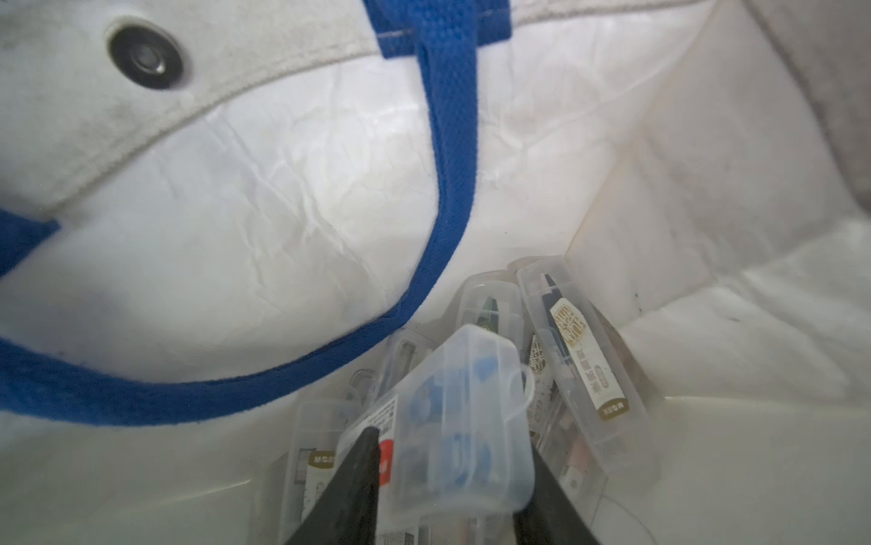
**Question:** camera image wise should i go up or down to be aiming at the blue strap at (452, 165)
**Answer:** up

**Question:** How far does the hand have to reach forward to get level with the blue strap at (452, 165) in inches? Roughly is fine. Digits only.
**Answer:** 2

